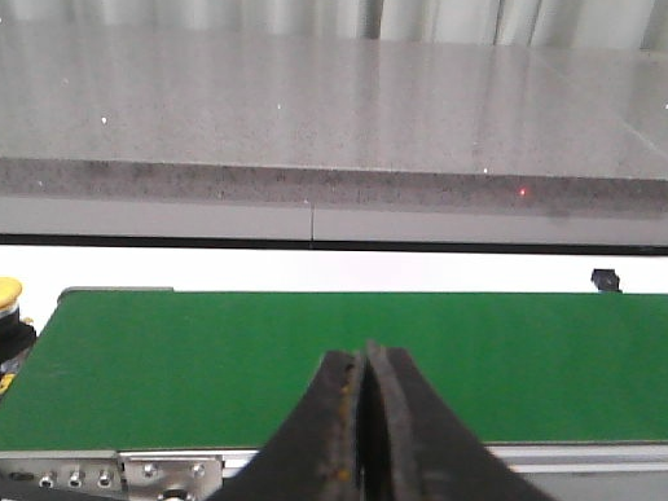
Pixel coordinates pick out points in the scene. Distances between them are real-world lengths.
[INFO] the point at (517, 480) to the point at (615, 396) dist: 0.34 meters.
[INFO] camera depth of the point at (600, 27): 1.17 meters.
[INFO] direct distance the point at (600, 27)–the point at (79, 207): 0.99 meters.
